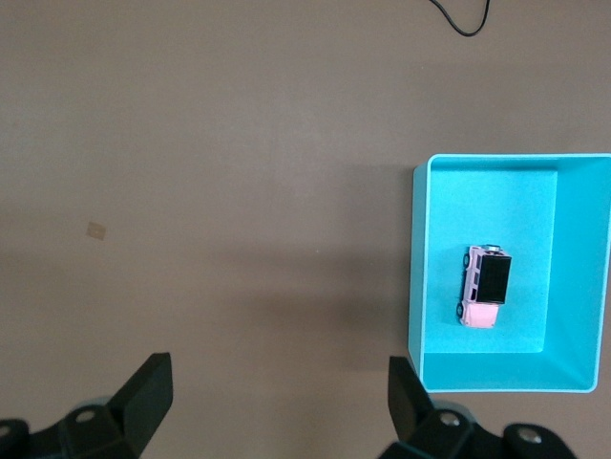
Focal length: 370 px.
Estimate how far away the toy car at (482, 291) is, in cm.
55.1
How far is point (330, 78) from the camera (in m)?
0.553
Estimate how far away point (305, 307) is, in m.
0.590
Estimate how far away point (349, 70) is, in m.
0.551
